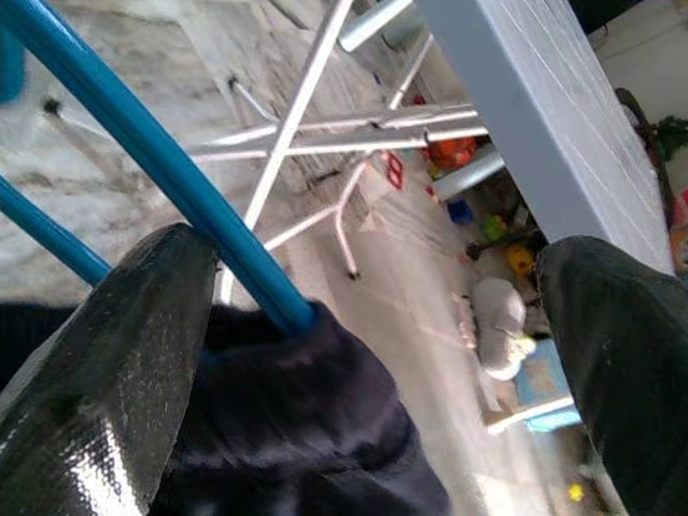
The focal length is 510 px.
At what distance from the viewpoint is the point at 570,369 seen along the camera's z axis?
0.092 m

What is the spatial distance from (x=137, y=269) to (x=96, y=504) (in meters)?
0.033

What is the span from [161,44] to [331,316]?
47.48 inches

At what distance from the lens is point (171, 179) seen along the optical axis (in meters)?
0.088

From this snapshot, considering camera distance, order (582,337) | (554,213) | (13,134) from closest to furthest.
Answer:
(582,337) → (554,213) → (13,134)

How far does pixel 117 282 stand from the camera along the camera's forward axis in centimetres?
7.3

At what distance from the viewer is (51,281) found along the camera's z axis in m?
0.782

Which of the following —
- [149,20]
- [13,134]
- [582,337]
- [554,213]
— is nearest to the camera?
[582,337]

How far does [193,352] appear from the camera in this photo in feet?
0.292

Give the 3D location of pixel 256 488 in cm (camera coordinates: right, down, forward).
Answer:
(-2.1, 5.4, 11.9)

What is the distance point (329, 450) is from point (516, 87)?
37.5 centimetres

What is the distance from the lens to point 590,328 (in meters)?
0.083

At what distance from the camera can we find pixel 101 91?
0.281ft

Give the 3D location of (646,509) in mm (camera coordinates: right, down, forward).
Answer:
(41, 34, 71)

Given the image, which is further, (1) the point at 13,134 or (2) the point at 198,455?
(1) the point at 13,134

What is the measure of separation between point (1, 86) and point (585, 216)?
41.3cm

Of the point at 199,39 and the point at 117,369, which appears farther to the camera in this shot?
the point at 199,39

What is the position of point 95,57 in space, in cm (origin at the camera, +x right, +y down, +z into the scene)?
(-4.4, -3.6, 8.7)

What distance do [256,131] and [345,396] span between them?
3.248 ft

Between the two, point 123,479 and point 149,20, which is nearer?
point 123,479

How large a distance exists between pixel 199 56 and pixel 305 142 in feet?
2.028

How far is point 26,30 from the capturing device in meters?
0.083

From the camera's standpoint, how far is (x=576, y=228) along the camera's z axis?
42.4cm
